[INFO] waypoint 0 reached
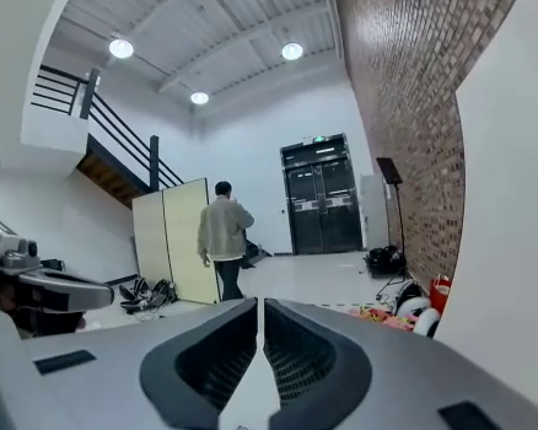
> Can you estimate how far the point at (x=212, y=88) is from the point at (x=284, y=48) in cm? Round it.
311
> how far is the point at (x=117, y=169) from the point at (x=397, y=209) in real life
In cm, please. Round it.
519
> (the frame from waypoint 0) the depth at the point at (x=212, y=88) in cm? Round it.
561
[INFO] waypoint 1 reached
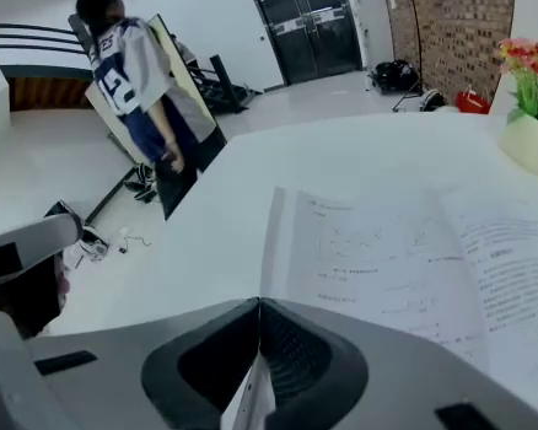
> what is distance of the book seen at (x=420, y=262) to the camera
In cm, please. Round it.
15
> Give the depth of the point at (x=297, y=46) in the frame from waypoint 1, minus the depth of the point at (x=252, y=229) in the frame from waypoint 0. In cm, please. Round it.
-237
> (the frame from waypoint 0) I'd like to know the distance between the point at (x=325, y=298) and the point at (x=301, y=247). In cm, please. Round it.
300
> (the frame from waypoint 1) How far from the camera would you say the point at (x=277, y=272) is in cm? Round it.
20
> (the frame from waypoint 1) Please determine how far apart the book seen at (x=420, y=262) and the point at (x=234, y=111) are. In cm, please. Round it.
448
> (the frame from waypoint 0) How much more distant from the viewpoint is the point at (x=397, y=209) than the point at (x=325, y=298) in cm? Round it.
50
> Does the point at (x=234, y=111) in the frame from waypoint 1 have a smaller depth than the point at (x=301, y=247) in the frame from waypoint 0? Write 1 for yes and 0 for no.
1
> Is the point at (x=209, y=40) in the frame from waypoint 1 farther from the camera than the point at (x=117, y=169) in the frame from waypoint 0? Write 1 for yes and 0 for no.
1
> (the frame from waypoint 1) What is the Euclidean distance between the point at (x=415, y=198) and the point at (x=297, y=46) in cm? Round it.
509
